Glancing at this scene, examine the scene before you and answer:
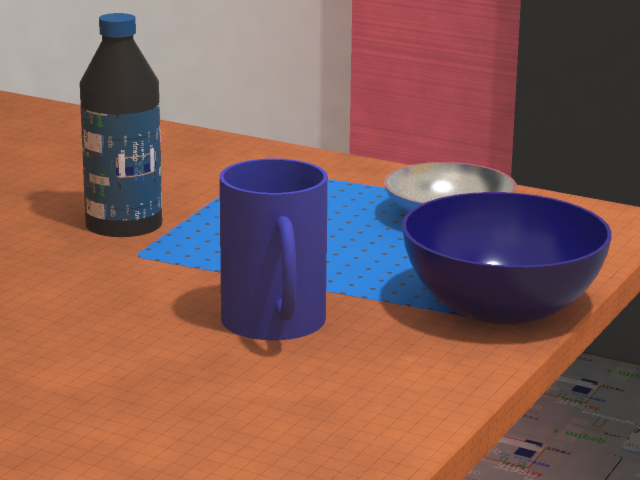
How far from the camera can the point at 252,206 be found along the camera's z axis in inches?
48.15

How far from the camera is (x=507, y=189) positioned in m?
1.498

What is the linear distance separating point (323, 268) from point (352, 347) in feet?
0.208

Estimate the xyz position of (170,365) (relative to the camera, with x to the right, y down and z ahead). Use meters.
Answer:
(-0.106, 0.089, 1.217)

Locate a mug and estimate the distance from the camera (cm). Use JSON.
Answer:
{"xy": [273, 248], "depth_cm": 123.2}

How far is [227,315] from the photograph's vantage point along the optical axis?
4.172 feet

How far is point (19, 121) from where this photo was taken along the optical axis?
1744 mm

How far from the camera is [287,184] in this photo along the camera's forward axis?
1.293 m

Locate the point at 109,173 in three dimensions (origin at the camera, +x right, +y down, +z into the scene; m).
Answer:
(-0.175, -0.055, 1.427)

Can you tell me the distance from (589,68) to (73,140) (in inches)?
54.37

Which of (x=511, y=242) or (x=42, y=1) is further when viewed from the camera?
(x=42, y=1)

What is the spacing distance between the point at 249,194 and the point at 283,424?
7.02 inches

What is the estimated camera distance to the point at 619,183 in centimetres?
290.8

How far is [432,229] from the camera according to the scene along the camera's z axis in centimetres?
135.0

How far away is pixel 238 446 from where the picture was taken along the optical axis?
1.107 m

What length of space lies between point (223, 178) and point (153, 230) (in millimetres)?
228

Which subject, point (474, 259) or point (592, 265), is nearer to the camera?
point (592, 265)

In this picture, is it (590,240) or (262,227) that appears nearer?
(262,227)
